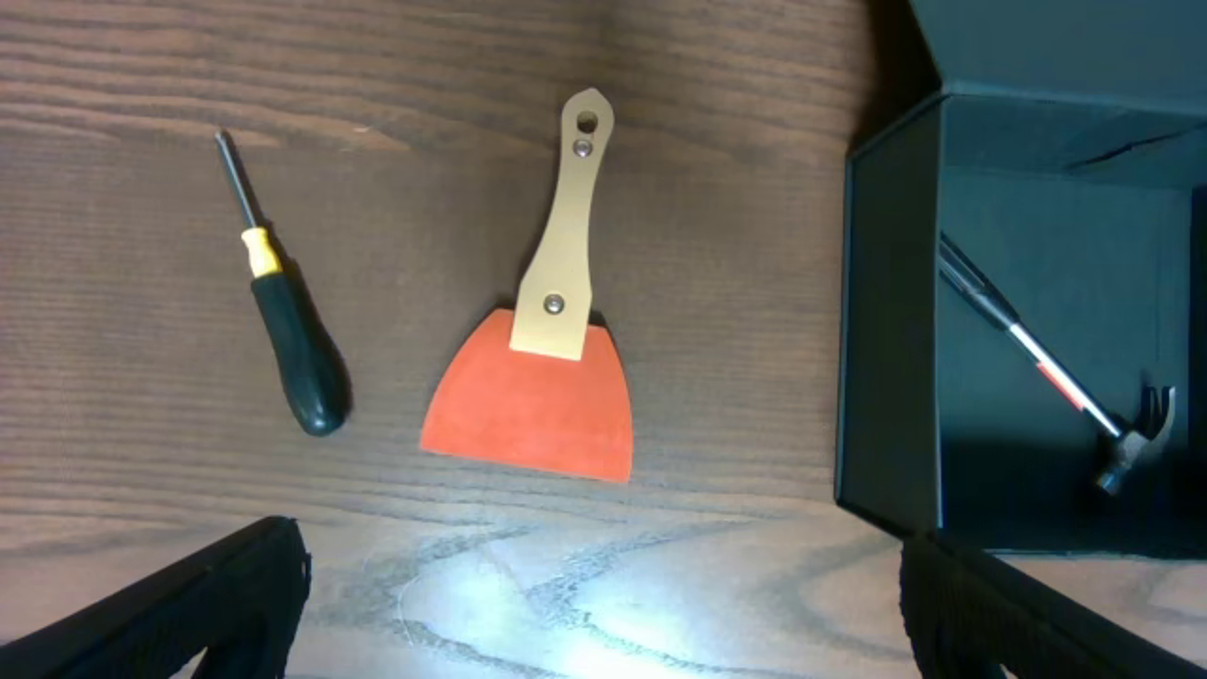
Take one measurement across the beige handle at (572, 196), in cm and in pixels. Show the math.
True span ≈ 12.6 cm
Edges: (545, 353), (591, 89)
Span in the image = sqrt((591 - 545)^2 + (353 - 89)^2) = 268 px
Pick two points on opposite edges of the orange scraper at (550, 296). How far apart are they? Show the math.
True span ≈ 17.8 cm
Edges: (523, 467), (584, 91)
Span in the image = sqrt((584 - 523)^2 + (467 - 91)^2) = 381 px
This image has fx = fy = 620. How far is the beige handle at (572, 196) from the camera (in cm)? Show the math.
Depth = focal length * true span / span in the image = 620 * 12.6 / 268 = 29.1 cm
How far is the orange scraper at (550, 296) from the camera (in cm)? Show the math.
Depth = focal length * true span / span in the image = 620 * 17.8 / 381 = 29.0 cm
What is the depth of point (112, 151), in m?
0.282
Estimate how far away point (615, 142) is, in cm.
30.5
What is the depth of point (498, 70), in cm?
30.1
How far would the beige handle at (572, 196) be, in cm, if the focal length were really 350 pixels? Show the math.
Depth = focal length * true span / span in the image = 350 * 12.6 / 268 = 16.5 cm
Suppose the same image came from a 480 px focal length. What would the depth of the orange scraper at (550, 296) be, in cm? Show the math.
Depth = focal length * true span / span in the image = 480 * 17.8 / 381 = 22.4 cm
